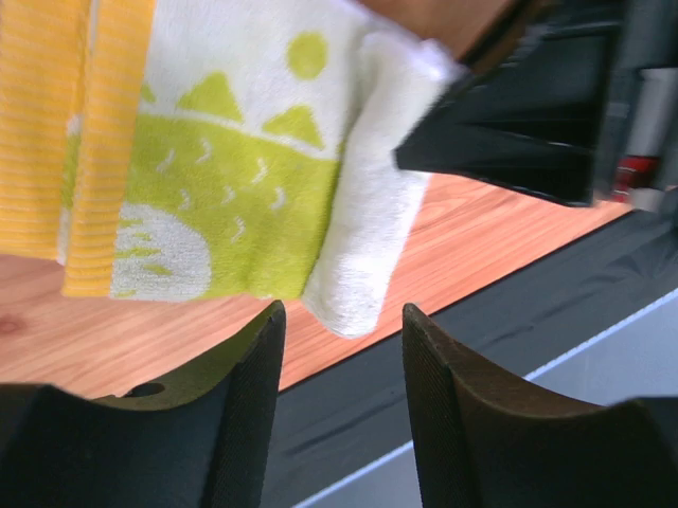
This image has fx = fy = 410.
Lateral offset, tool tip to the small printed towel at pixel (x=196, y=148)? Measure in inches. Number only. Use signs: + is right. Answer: -2.1
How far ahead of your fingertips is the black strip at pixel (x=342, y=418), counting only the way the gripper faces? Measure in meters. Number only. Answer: 0.018
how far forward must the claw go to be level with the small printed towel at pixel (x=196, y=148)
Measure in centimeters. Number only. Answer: 4.5
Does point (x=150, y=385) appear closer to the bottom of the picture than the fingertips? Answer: yes
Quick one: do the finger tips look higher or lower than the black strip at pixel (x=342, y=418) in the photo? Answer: higher
